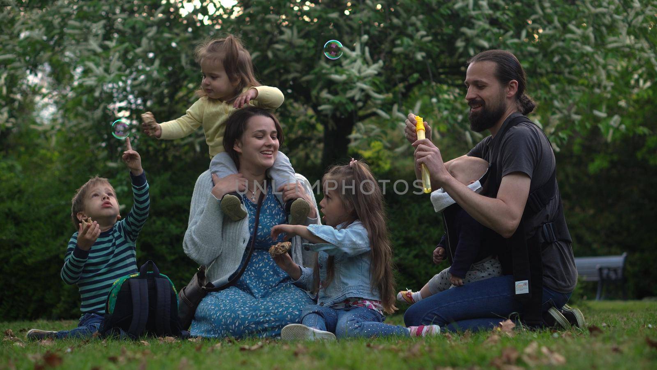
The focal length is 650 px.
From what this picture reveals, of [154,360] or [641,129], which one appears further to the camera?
[641,129]

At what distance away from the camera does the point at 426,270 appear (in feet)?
26.6

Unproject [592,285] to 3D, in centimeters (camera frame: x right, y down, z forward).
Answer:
(667, 252, 1636)

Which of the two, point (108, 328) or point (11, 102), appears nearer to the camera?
point (108, 328)

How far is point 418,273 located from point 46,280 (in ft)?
15.4

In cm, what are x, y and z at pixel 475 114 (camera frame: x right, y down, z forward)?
(101, -48, 443)

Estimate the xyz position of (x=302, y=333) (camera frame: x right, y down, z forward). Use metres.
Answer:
(-0.16, 0.90, 3.96)

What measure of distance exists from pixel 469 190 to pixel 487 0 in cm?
477

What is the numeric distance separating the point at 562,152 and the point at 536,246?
1352 cm

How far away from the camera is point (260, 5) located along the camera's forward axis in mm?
7668

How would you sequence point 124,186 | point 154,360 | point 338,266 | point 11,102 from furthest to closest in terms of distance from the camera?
1. point 11,102
2. point 124,186
3. point 338,266
4. point 154,360

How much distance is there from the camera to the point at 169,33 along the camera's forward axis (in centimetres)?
801

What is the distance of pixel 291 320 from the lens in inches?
173

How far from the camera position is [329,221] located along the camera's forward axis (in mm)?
4676

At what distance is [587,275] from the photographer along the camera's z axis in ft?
48.8

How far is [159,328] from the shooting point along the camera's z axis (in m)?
4.57

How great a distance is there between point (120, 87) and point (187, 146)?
122 cm

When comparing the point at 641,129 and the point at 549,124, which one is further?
the point at 641,129

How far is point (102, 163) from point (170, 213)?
1.34 metres

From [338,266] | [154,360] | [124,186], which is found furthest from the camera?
[124,186]

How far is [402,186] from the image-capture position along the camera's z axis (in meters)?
8.87

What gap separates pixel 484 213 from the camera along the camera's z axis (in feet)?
12.9

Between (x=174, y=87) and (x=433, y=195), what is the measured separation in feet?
17.5
